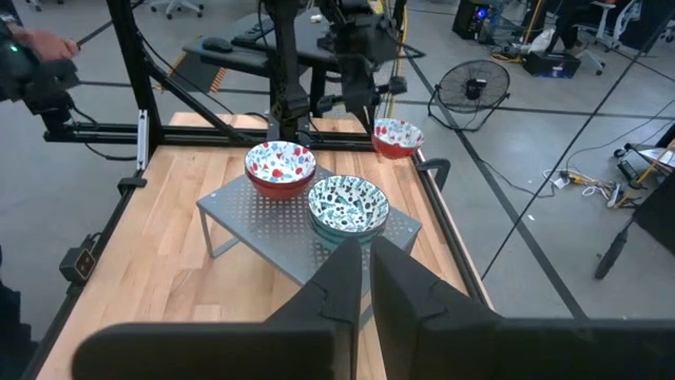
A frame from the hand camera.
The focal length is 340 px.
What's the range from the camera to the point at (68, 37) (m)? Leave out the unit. 3.242
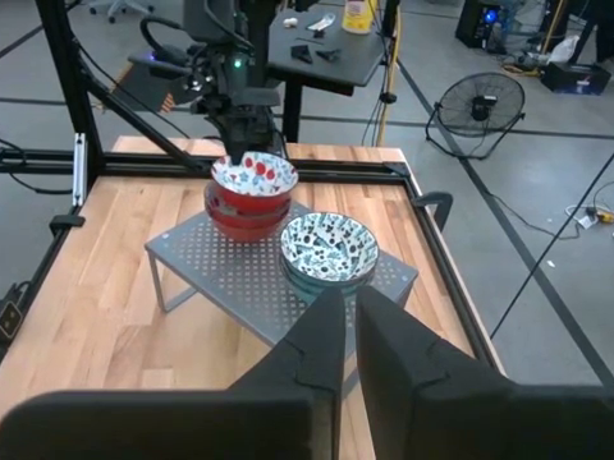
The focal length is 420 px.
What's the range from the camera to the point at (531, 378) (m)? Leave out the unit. 1.578
